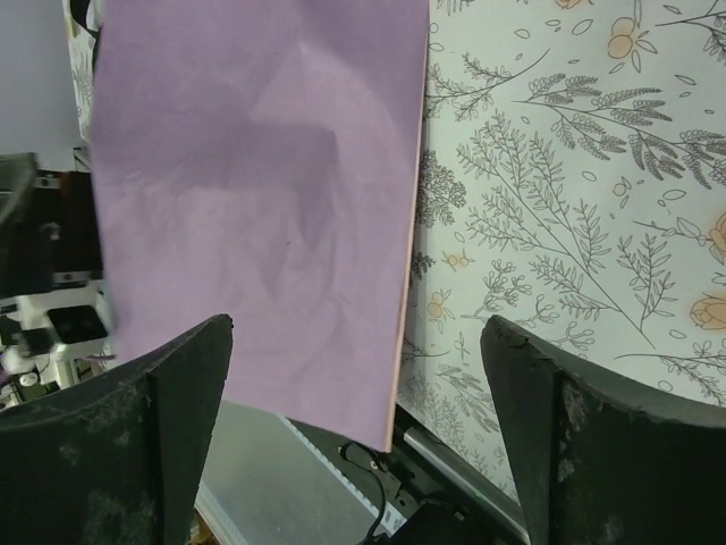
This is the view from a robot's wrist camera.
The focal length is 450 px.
Query: The spot at [246, 520] or the spot at [45, 472], farther from camera?
Result: The spot at [246, 520].
Query: In the actual world, the spot at [539, 97] is how far from the spot at [407, 249]? No need to be exact.
Result: 13 cm.
Query: For my depth test, please say which of the spot at [338, 47] and the spot at [158, 23] is the farther object.
Result: The spot at [158, 23].
Query: When you look at this photo, can you tell me which of the two, the spot at [407, 249] or the spot at [539, 97], is positioned farther away from the camera that took it?
Result: The spot at [407, 249].
Query: Give me the depth of the spot at [306, 135]. No need to be exact.
Result: 33 cm.
Query: Between the spot at [306, 135] and the spot at [246, 520], how far is it? No need to be exact.
Result: 63 cm.
Query: Next, the distance between the spot at [158, 23] and the spot at [45, 472]. No need to be exact.
Result: 38 cm.
